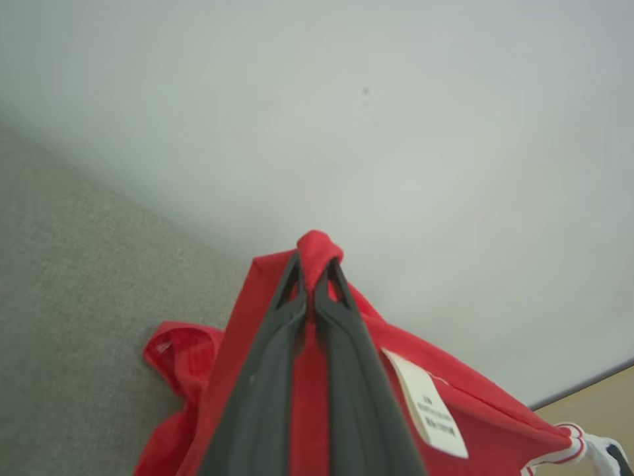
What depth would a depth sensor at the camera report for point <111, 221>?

Depth: 26.7 centimeters.

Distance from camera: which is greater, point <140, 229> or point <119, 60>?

point <119, 60>

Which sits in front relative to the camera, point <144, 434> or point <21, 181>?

Point <144, 434> sits closer.

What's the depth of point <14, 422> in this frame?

14.4 centimeters, roughly.

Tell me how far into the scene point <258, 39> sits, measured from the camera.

Point <258, 39> sits about 34.7 centimeters away.

